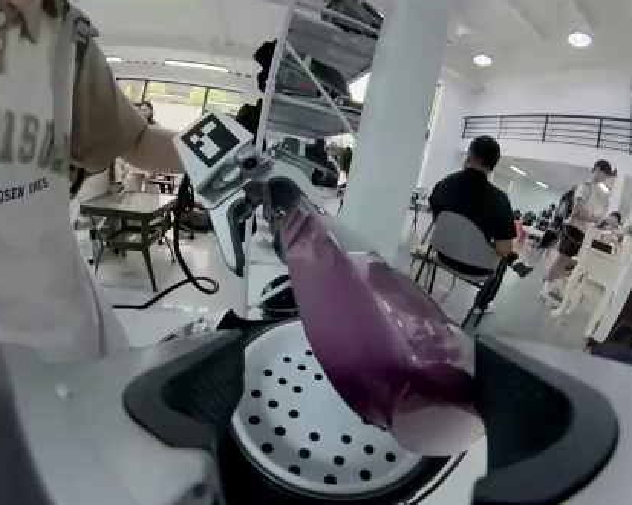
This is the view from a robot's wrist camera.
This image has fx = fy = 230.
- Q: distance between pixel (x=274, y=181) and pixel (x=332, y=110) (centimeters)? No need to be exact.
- 92 centimeters
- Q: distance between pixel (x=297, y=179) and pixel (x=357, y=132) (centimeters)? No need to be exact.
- 87 centimeters
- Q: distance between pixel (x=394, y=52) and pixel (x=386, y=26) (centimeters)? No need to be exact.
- 22 centimeters
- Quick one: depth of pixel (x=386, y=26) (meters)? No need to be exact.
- 0.72 meters
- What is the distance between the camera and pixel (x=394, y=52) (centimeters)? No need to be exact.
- 69 centimeters
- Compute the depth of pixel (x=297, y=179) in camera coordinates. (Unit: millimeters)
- 293 millimeters
